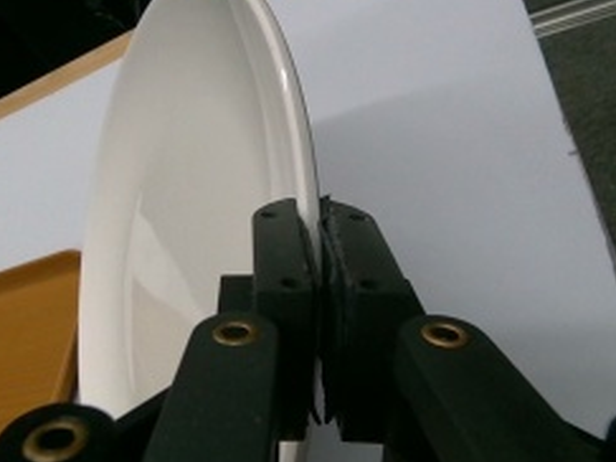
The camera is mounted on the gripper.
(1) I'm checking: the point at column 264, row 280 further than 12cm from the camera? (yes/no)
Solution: No.
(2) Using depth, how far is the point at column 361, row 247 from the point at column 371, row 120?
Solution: 19.6cm.
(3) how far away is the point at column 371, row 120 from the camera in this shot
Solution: 27.8cm.
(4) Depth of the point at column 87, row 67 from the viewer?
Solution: 54.8cm.
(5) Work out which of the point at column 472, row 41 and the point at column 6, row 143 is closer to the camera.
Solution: The point at column 472, row 41.
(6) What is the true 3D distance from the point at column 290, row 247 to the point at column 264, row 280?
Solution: 1.2cm.
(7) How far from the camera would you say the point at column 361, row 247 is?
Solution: 9.2cm.
